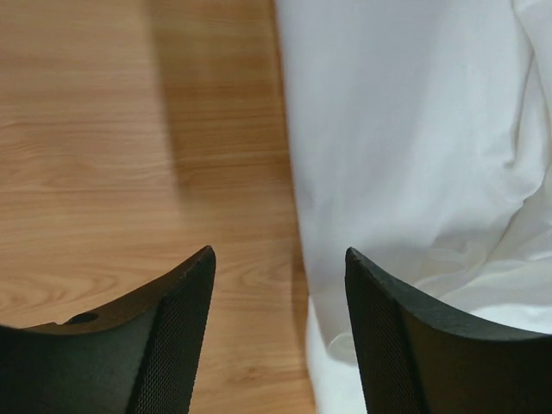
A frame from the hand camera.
the white t-shirt at pixel [414, 138] depth from viewpoint	6.6 inches
measured depth of the surface at [407, 73]	5.9 inches
the surface at [12, 109] observed depth	5.3 inches
distance camera to the surface at [200, 276]	4.6 inches
range to the surface at [429, 378]	2.5 inches
measured depth of the surface at [360, 185]	7.0 inches
the surface at [90, 178] depth value	6.1 inches
camera-to-surface at [513, 69] distance	6.1 inches
